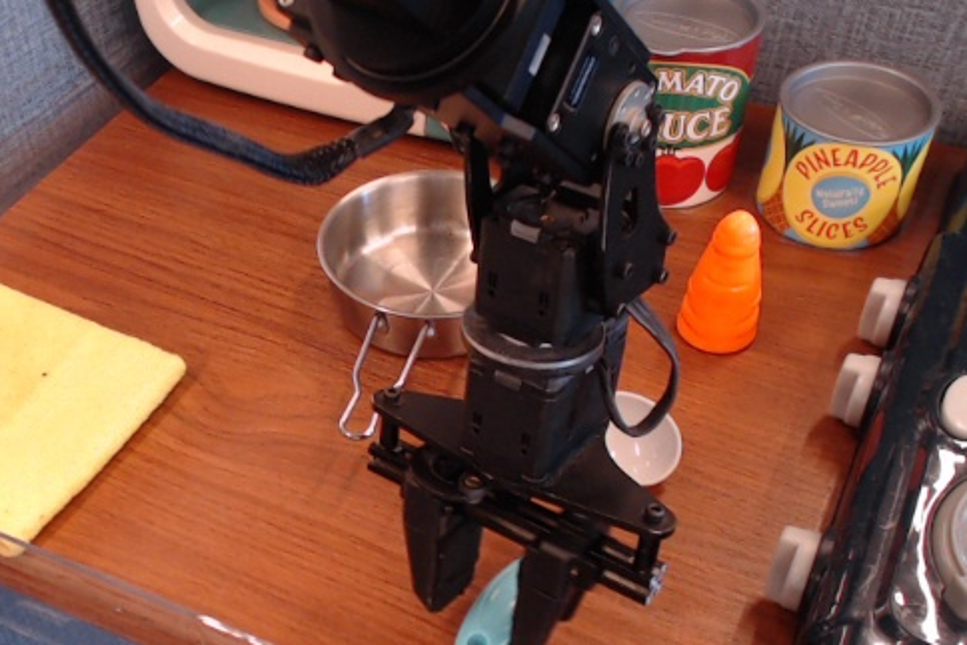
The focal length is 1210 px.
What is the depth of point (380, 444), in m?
0.390
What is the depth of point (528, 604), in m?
0.366
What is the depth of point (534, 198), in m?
0.322
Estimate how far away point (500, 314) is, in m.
0.327
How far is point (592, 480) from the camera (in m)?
0.352
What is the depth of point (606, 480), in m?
0.353
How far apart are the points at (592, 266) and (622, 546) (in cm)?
8.9
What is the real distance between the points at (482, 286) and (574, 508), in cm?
6.9
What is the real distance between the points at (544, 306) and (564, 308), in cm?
0.5
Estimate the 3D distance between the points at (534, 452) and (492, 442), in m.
0.014
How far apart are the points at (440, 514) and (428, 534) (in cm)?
1.0
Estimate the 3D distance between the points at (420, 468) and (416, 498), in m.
0.009
